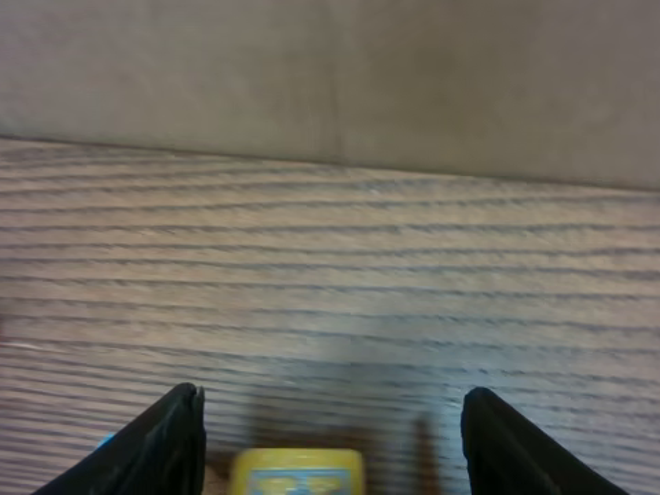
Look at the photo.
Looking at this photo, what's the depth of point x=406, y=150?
16.2 centimeters.
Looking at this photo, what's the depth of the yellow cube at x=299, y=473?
10.2 centimeters.
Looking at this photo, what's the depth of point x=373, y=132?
15.6 centimeters.
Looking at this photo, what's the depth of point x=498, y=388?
13.4 centimeters.
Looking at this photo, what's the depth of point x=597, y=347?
13.6 centimeters.
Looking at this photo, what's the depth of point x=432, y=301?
14.8 centimeters.
